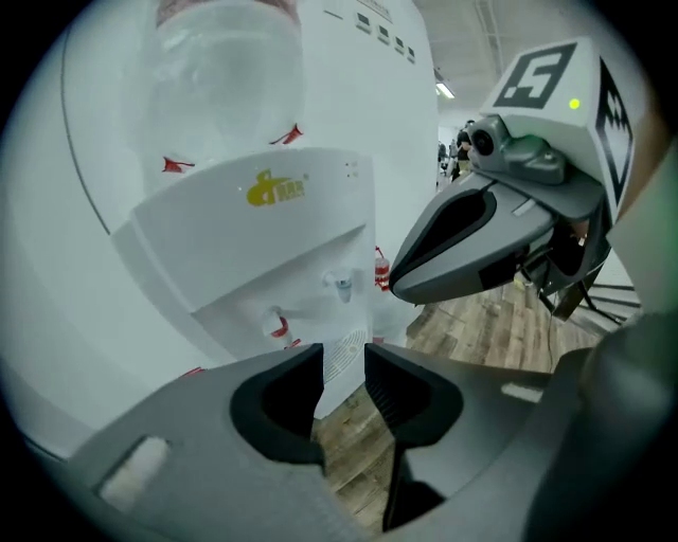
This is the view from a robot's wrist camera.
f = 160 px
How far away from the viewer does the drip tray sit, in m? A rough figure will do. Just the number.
0.38
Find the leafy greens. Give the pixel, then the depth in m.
not in this picture
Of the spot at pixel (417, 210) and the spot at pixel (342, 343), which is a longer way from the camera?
spot at pixel (417, 210)
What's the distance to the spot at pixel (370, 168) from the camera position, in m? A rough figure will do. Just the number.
0.20
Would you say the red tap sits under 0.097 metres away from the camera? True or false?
false
